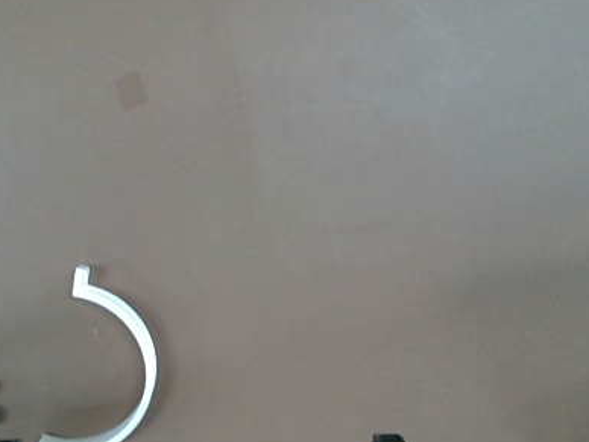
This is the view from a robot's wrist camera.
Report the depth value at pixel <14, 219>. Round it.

0.52 m

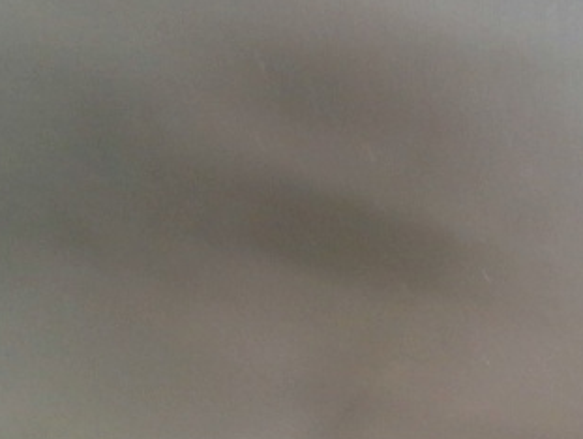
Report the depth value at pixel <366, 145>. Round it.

0.33 m

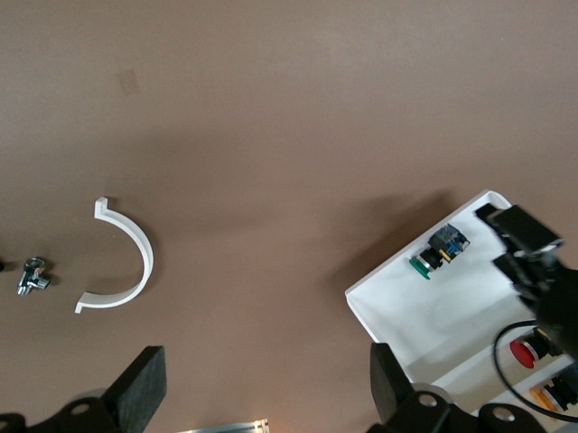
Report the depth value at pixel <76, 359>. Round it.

0.60 m

